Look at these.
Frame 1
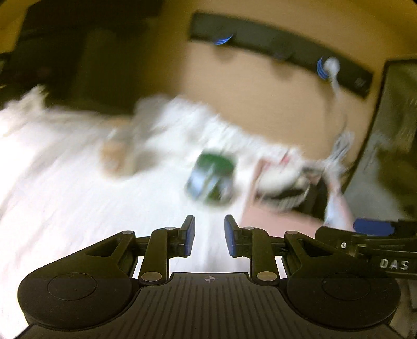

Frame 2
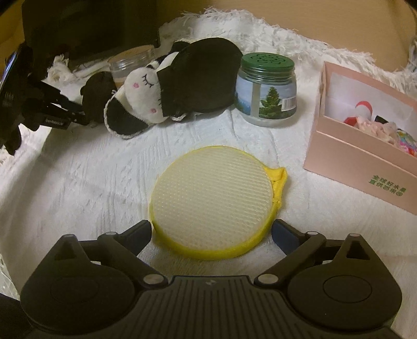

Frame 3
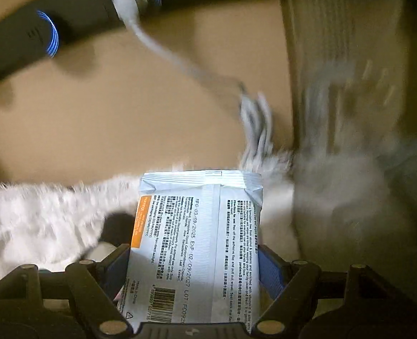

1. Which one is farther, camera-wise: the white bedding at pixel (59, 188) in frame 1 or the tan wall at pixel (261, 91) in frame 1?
The tan wall.
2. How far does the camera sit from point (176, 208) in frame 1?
0.311 metres.
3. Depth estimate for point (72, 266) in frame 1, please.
0.054 metres.
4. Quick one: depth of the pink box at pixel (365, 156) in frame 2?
0.134 metres.
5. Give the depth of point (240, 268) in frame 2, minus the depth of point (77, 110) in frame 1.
-0.270 metres.
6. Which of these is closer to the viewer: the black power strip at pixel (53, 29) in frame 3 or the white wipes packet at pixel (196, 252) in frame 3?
The white wipes packet.
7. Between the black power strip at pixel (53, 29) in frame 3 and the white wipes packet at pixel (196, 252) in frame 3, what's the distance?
0.305 metres.
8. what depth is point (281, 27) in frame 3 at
0.272 metres.
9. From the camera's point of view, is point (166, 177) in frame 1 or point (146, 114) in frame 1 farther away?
Point (146, 114) in frame 1.
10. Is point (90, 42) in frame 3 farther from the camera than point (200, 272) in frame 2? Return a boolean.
True
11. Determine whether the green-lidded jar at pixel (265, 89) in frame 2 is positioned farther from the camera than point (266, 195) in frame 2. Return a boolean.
True
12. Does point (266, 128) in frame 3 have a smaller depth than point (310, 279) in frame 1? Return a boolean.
False
